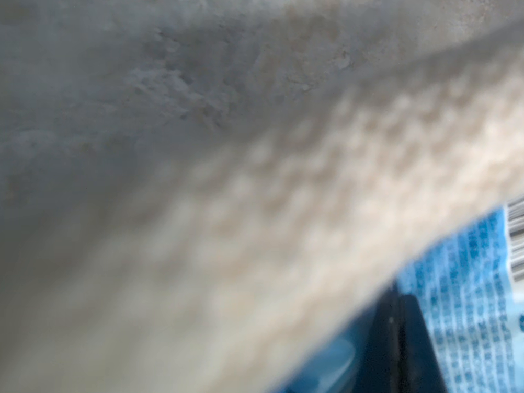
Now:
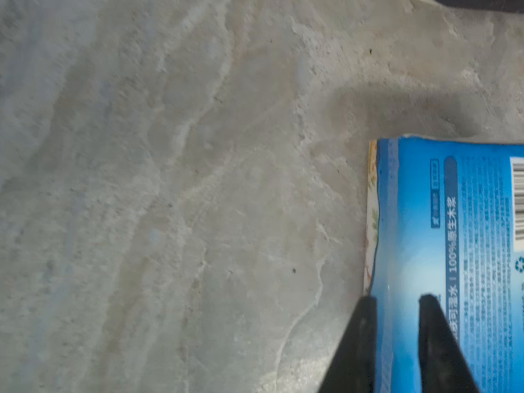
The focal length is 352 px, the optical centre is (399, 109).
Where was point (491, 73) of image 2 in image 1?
[201, 68]
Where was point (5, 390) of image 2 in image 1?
out of view
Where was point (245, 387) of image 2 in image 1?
out of view
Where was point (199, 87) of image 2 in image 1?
out of view
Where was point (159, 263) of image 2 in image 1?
out of view
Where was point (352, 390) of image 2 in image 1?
on the gripper
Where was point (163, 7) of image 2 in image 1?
out of view
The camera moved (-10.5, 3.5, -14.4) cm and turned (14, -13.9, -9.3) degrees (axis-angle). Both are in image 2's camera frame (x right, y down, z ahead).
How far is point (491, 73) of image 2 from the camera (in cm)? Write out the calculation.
In image 1: (201, 68)
Lens distortion: small
With the camera's turn undone = (201, 68) rotated by (-14, 13.9, 9.3) degrees = (304, 132)
Shift in x = 304 − 491 = -187 px
Pixels from centre = 304 − 399 = -95 px
Depth = (focal length × move right − pixels from centre × move ahead) ÷ shift = (352 × (-10.5) − (-95) × (-14.4)) ÷ (-187) = (-3696 − 1368) ÷ (-187) = -5064 ÷ (-187) = 27.1 cm
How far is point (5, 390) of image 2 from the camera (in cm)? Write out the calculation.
In image 1: out of view, so can't triangulate
Depth by eye ≈ 16.8 cm
